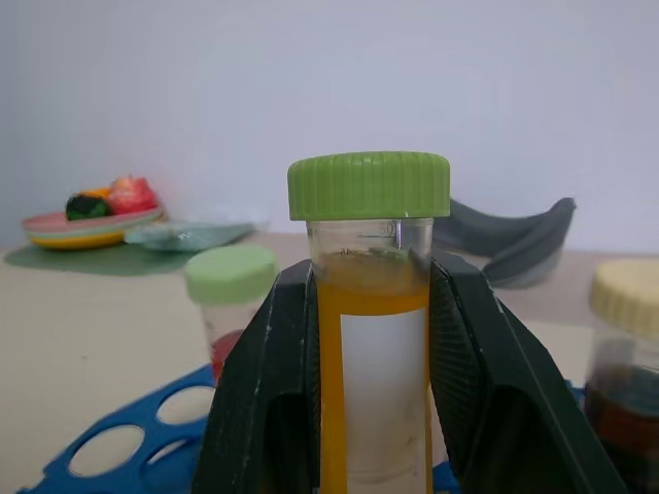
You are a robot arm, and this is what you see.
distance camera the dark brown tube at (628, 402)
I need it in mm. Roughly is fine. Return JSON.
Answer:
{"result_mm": 126}
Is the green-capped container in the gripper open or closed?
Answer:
Closed, with its cap on
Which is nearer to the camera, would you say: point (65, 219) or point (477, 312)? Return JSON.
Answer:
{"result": "point (477, 312)"}
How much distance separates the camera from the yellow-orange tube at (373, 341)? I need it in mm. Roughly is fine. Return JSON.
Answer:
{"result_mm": 78}
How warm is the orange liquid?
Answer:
The photo can't show the liquid's temperature.
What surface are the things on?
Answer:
They are on a pale, light-coloured tabletop in front of a plain wall.
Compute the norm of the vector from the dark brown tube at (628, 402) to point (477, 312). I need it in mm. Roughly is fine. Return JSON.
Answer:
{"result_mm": 99}
